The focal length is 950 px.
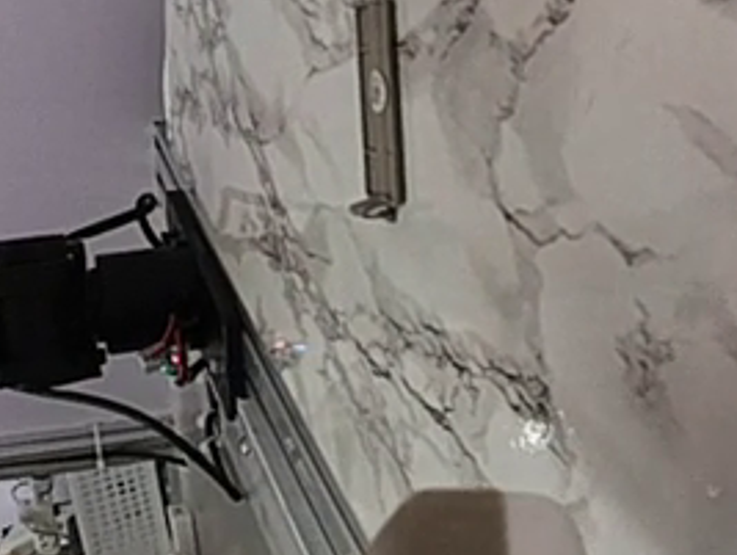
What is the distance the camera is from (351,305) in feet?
1.02

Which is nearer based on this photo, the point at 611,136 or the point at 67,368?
the point at 611,136

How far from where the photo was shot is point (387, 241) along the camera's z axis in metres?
0.27

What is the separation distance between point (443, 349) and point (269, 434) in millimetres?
247

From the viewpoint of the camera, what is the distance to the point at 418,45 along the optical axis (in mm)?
229

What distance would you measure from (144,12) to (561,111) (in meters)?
0.58

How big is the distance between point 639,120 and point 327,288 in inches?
7.72

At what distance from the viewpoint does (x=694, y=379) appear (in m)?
0.14

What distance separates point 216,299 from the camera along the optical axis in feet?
1.69

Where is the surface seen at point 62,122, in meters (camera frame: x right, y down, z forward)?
(-0.243, -0.118, 0.719)

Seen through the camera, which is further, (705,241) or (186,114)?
(186,114)

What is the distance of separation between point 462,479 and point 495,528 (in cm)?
17.9

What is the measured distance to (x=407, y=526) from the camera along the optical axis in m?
0.07

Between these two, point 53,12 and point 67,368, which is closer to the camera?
point 67,368

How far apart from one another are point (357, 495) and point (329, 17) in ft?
0.54

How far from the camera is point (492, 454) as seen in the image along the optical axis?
221 mm

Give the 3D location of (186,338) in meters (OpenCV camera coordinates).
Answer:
(-0.108, 0.037, 0.560)

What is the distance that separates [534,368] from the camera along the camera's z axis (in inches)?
7.71

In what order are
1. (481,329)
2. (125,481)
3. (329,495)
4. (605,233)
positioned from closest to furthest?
(605,233), (481,329), (329,495), (125,481)

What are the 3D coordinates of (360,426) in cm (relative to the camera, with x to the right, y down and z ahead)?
(-0.3, 5.0, 31.9)

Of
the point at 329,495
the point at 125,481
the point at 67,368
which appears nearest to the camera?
the point at 329,495

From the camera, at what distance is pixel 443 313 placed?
23.8 cm
